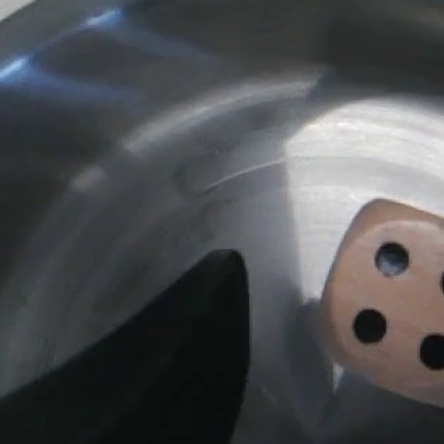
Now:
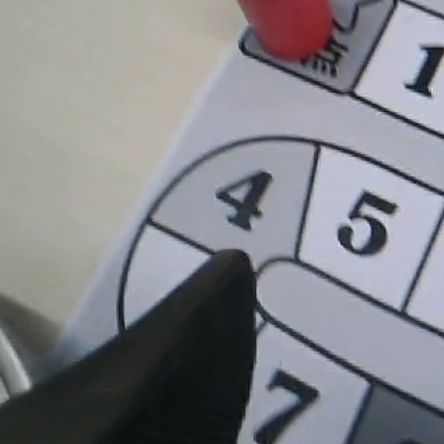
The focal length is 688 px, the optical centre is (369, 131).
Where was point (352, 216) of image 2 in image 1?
out of view
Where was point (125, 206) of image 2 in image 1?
out of view
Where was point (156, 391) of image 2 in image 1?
on the gripper
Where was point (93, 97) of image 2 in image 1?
out of view
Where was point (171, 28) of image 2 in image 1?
out of view
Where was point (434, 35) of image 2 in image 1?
out of view
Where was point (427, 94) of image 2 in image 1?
out of view
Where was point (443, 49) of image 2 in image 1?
out of view
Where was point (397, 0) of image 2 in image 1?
out of view
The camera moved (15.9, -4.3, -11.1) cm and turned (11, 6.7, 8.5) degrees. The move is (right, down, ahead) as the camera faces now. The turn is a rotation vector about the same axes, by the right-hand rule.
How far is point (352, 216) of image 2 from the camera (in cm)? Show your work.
Match in image 1: out of view, so can't triangulate
Depth by eye ≈ 26.0 cm
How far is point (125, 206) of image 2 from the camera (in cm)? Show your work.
Match in image 1: out of view, so can't triangulate
Depth by eye ≈ 27.0 cm
